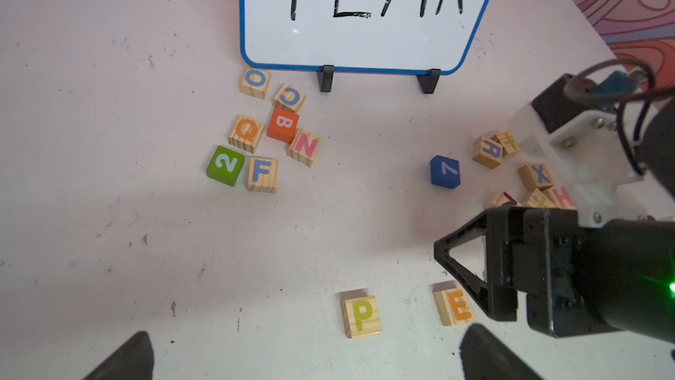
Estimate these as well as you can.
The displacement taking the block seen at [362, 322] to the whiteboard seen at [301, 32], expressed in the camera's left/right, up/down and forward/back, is 5.3cm to the left, 27.8cm up and 8.1cm forward.
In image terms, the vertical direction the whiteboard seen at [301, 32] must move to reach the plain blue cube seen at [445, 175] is down.
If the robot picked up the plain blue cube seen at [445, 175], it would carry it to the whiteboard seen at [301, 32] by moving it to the left in the frame.
